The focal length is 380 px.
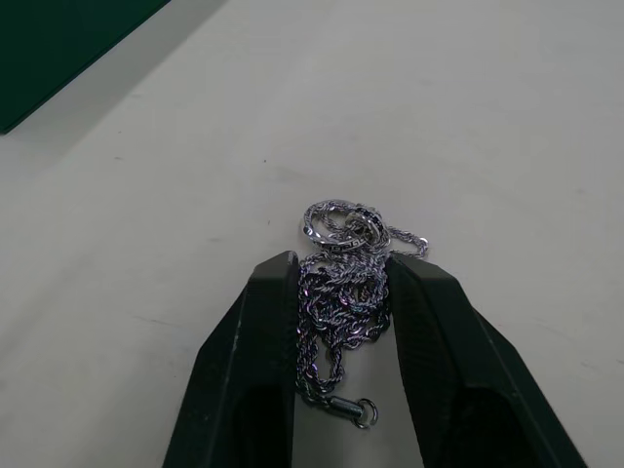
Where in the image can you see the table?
(507, 128)

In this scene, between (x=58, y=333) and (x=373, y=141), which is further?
(x=373, y=141)

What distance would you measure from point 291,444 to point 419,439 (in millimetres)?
24

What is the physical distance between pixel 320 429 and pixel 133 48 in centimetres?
16.0

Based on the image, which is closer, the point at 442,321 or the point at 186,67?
the point at 442,321

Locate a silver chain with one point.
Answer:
(343, 264)

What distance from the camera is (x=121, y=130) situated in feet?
0.438

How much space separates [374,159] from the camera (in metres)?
0.126

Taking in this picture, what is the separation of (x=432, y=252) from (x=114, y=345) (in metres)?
0.088

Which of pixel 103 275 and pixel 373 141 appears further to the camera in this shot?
pixel 373 141

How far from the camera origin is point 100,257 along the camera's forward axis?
10.6 cm

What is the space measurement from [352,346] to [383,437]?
0.83 inches

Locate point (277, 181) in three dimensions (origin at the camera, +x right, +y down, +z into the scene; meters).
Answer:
(-0.011, -0.016, 0.122)

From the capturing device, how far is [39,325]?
0.096 metres

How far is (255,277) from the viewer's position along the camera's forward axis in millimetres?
76

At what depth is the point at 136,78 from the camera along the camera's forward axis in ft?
0.485

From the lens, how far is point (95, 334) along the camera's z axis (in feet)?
0.312

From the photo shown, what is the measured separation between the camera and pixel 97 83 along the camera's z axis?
0.481ft

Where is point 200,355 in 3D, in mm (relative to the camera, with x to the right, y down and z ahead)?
(-19, 21, 65)
